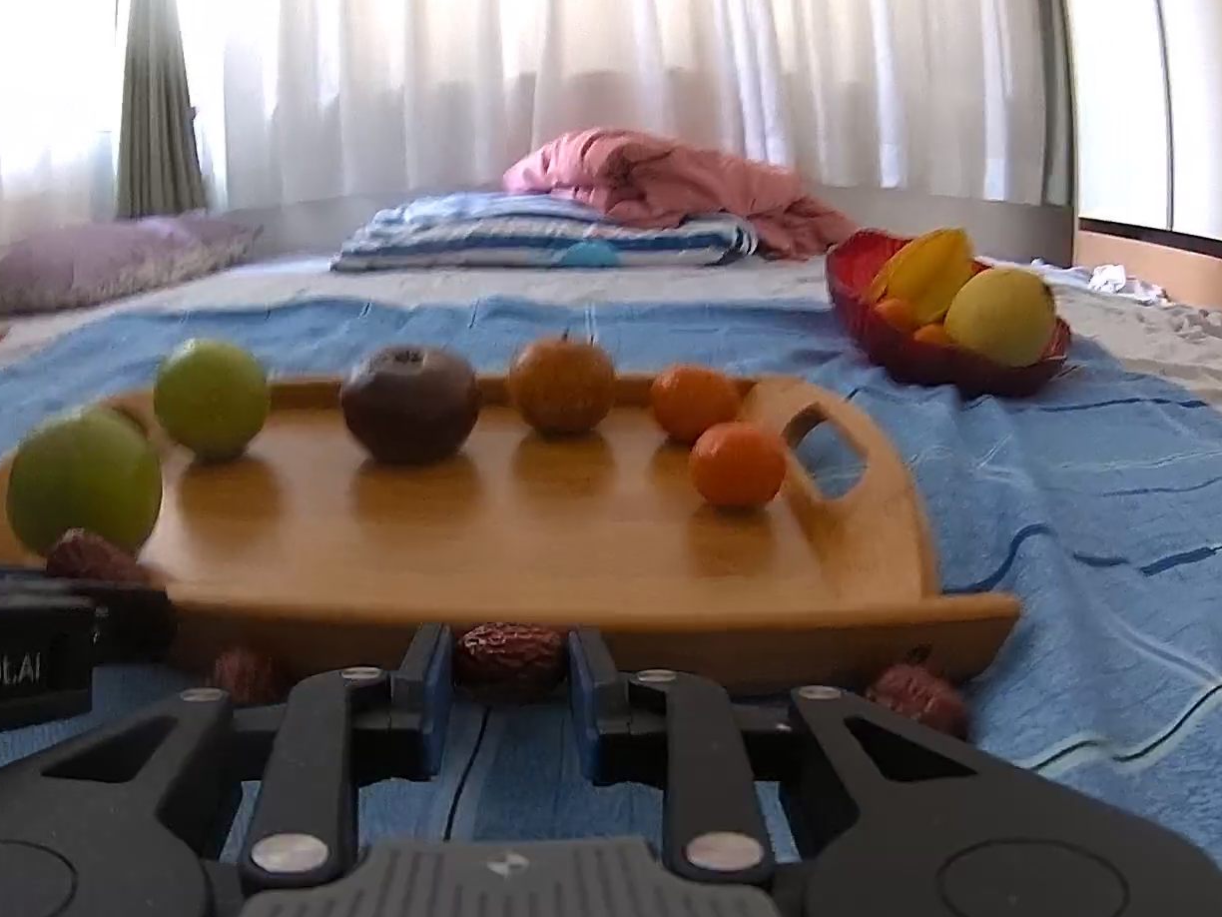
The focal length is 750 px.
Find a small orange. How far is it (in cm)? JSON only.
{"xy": [738, 460], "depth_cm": 26.0}
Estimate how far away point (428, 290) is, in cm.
99.1
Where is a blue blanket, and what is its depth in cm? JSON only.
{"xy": [1031, 483], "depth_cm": 25.9}
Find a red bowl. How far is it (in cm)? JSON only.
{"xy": [855, 263], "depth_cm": 56.8}
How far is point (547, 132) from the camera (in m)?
1.620
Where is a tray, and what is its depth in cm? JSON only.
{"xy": [305, 550], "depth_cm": 26.1}
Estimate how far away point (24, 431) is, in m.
0.425
